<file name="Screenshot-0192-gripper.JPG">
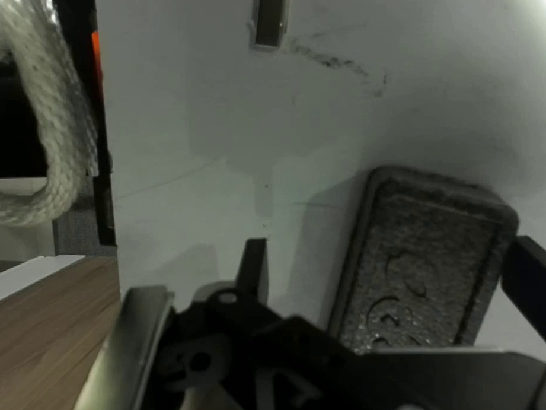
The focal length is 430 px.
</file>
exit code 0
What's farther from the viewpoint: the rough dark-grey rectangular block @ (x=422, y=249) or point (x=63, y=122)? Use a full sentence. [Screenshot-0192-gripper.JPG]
Of the rough dark-grey rectangular block @ (x=422, y=249) and point (x=63, y=122), the camera is farther from point (x=63, y=122).

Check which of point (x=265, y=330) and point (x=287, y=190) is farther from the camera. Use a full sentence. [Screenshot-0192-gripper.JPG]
Out of point (x=265, y=330) and point (x=287, y=190), the one further from the camera is point (x=287, y=190).

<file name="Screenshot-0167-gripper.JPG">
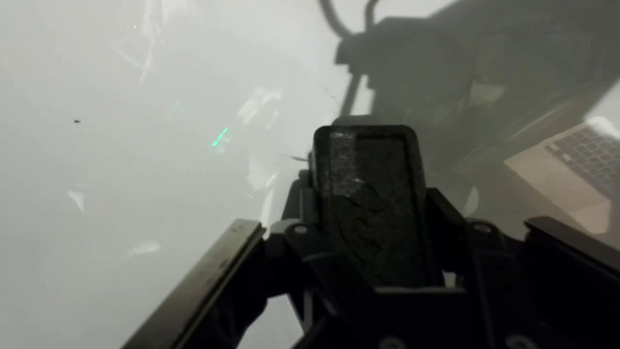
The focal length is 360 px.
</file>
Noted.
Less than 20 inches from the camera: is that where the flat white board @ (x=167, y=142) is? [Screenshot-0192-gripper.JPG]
yes

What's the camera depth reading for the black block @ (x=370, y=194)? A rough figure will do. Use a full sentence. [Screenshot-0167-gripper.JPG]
Along the camera's viewing axis, the black block @ (x=370, y=194) is 6 inches out.

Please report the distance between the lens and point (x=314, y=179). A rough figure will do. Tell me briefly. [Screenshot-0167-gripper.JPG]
The camera sees point (x=314, y=179) at a depth of 6 inches.

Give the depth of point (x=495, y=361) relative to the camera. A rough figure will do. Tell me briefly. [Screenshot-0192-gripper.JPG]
The distance between the lens and point (x=495, y=361) is 4 inches.

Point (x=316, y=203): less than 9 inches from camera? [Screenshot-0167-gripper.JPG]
yes

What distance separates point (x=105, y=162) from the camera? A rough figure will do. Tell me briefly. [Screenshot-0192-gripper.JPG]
The depth of point (x=105, y=162) is 8 inches.

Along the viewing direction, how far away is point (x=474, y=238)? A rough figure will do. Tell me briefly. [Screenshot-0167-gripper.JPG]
Along the camera's viewing axis, point (x=474, y=238) is 5 inches out.

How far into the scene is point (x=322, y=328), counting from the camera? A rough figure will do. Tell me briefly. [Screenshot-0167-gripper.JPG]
The depth at point (x=322, y=328) is 3 inches.

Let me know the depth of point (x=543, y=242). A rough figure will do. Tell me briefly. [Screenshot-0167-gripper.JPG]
From the lens, point (x=543, y=242) is about 5 inches away.

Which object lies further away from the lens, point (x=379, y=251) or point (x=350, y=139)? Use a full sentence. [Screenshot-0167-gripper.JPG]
Given point (x=379, y=251) and point (x=350, y=139), the farther one from the lens is point (x=350, y=139).

